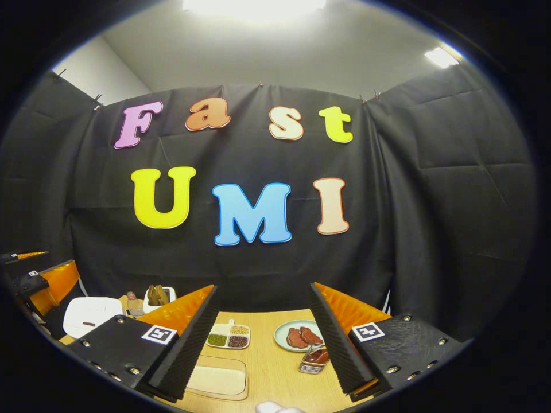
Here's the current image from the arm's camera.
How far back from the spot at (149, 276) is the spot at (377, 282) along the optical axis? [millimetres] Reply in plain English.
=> The spot at (377, 282) is 129 mm farther back.
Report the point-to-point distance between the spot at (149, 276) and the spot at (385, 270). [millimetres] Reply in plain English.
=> Looks like 1221 mm.
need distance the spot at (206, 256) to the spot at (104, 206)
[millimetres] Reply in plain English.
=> About 639 mm, straight-line.
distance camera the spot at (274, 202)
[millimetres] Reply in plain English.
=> It's about 839 mm away.
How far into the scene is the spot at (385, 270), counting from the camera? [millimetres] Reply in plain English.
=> About 817 mm from the camera.
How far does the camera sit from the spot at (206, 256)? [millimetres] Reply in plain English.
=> 758 mm from the camera.
